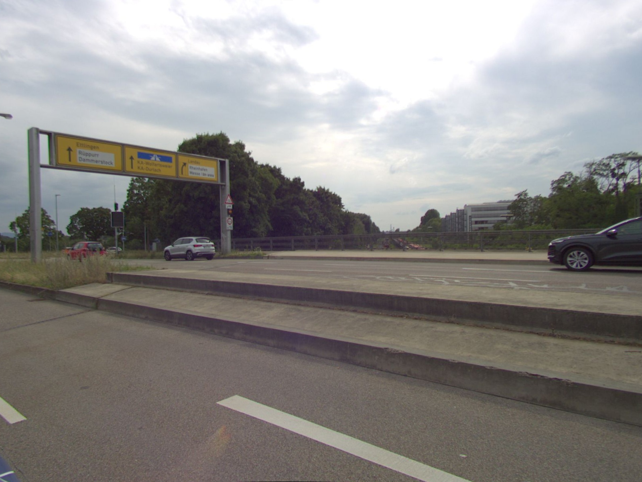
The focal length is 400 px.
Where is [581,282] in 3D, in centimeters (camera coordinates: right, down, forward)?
(645, 99, 1048)

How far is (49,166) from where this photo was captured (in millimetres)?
19782

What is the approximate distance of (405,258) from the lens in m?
20.8

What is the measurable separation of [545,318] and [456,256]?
16249 millimetres

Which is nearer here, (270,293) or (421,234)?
(270,293)

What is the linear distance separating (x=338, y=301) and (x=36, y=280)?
457 inches

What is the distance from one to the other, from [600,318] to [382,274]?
30.0 ft

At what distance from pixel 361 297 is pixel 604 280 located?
24.5 feet

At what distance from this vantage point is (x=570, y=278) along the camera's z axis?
1106cm

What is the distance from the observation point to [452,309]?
5647 mm

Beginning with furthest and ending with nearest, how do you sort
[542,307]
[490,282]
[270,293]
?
[490,282]
[270,293]
[542,307]

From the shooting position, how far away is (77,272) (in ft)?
44.3

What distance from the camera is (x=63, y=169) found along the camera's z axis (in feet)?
65.6

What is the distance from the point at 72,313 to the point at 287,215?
150 ft

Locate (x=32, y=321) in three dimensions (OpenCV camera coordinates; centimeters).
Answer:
(-649, 176, 854)

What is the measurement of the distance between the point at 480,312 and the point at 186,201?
120ft

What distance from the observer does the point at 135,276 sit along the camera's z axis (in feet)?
40.3

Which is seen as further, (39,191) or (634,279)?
(39,191)

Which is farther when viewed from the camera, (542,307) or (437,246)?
(437,246)

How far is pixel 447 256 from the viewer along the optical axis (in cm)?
2098

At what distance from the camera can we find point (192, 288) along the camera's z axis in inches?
367

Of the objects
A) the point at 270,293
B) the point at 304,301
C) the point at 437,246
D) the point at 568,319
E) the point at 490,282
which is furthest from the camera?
the point at 437,246

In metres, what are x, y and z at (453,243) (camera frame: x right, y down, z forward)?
(7.26, 0.11, 22.75)
